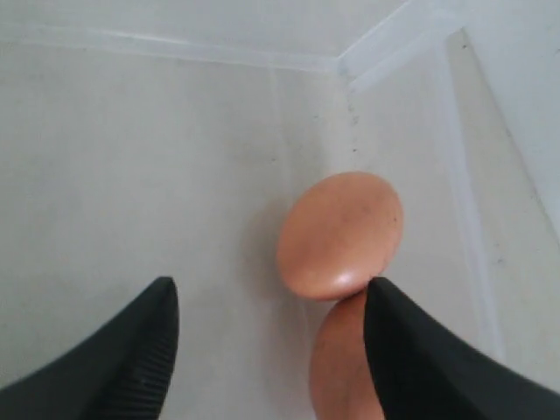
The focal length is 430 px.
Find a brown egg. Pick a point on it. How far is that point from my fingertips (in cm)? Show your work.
Where the fingertips would meet: pixel (276, 306), depth ≈ 12.0 cm
Brown egg: pixel (341, 232), depth ≈ 14.5 cm
Forward = object depth - fingertip depth = 14.5 - 12.0 = 2.5 cm
Right of the fingertips ≈ 2.2 cm
Down from the fingertips ≈ -1.8 cm
Straight-line distance = √(forward² + right² + down²) = √(2.5² + 2.2² + (-1.8)²) = 3.8 cm
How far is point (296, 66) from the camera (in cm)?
20.9
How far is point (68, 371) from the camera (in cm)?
7.3
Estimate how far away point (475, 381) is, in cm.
7.2
